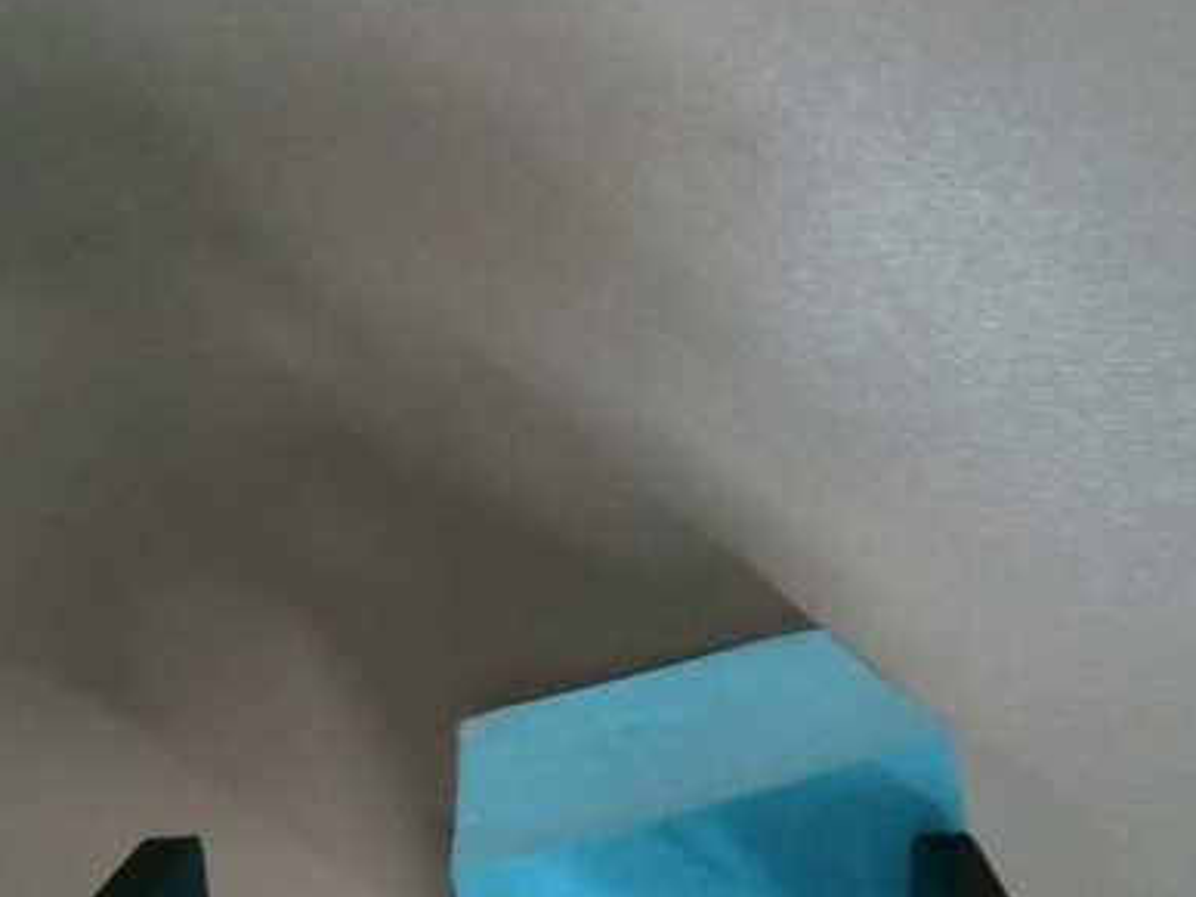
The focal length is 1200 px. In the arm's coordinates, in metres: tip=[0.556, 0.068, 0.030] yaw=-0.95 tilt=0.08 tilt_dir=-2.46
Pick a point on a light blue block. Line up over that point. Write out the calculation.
Light blue block: at (684, 839)
Where the gripper would land: (562, 848)
Gap right in the picture ≈ 0.016 m
Gap up in the picture ≈ 0.012 m
Picture right, in the arm's axes = (cos(yaw), sin(yaw)) = (cos(-0.95), sin(-0.95)) = (0.582, -0.813)
Picture up, in the arm's axes = (-sin(yaw), cos(yaw)) = (0.813, 0.582)
Move = gap right × picture right + gap up × picture up = 0.016 × (0.582, -0.813) + 0.012 × (0.813, 0.582) = (0.019, -0.006) m
Goal = tip + move = (0.556, 0.068) + (0.019, -0.006) = (0.575, 0.062) m
Length of the move = √(0.019² + (-0.006)²) = 0.01992 m
Lined up already (within 0.02 m)? 0.01992 < 0.02, so yes
